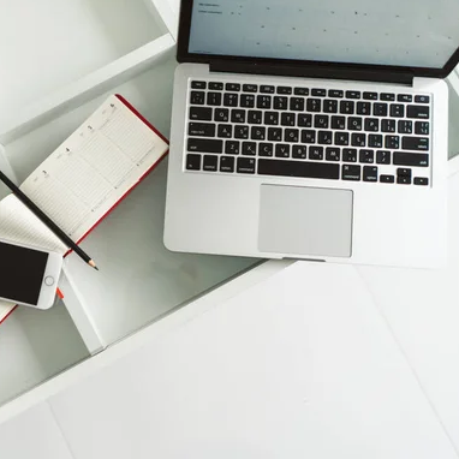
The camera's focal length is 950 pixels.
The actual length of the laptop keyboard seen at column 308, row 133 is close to 276 millimeters.
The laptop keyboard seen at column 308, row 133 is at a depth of 1076 millimeters.
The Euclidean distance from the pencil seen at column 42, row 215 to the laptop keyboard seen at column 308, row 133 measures 314 millimeters.
